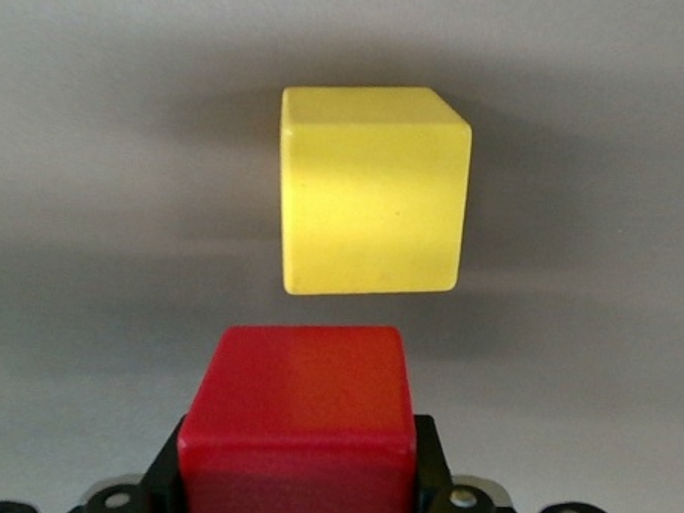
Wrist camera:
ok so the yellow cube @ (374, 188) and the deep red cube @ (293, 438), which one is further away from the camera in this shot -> the yellow cube
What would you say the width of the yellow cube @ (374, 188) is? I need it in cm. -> 4.8 centimetres
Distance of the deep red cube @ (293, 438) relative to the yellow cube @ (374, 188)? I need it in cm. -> 6.3 centimetres
